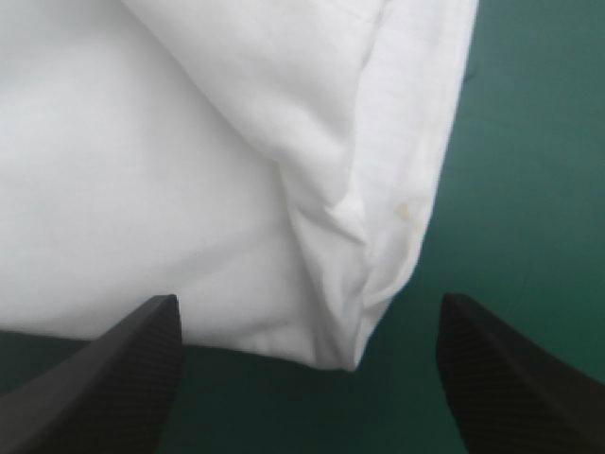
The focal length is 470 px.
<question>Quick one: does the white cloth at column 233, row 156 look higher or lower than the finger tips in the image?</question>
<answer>higher</answer>
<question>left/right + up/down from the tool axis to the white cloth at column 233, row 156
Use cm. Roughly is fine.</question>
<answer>2 centimetres left and 4 centimetres up</answer>
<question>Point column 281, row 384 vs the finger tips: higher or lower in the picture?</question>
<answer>lower</answer>
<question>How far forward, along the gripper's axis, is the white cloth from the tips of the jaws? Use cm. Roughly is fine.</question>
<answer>2 centimetres</answer>
